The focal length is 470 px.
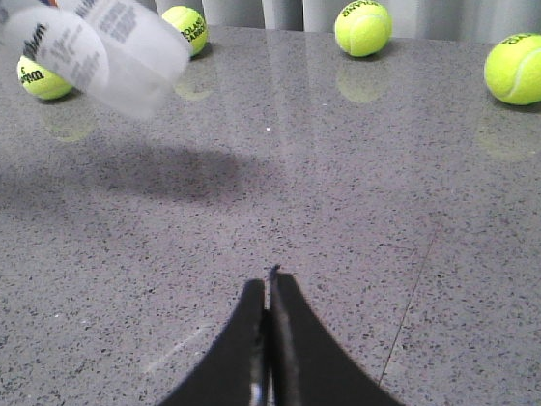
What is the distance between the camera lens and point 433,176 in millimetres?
377

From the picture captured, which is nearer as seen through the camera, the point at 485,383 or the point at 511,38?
the point at 485,383

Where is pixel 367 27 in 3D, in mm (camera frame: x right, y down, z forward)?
(111, -201, 537)

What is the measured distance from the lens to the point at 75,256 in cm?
35.9

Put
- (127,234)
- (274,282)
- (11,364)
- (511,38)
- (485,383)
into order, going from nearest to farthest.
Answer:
(274,282) < (485,383) < (11,364) < (127,234) < (511,38)

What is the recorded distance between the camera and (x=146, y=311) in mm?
307

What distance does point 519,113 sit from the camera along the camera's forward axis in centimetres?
43.0

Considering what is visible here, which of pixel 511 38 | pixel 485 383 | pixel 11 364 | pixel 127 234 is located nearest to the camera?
pixel 485 383

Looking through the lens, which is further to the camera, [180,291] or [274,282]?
[180,291]

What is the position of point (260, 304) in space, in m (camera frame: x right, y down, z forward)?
(-0.002, 0.021, 0.099)

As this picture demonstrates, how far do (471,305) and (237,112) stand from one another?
31.7cm

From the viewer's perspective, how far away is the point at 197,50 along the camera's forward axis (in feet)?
2.070

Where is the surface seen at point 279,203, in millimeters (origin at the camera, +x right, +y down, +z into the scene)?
(7, 0, 375)

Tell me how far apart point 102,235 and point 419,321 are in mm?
242

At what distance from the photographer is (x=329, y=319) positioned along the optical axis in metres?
0.285

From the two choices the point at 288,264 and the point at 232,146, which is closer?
the point at 288,264

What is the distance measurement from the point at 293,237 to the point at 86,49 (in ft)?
0.613

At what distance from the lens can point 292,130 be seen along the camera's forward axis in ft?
1.514

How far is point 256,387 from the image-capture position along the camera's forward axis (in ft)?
0.239

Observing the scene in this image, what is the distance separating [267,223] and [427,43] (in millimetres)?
363

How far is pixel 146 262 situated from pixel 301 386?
0.944ft

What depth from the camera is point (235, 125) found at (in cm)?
48.6

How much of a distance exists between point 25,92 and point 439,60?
53.3 cm
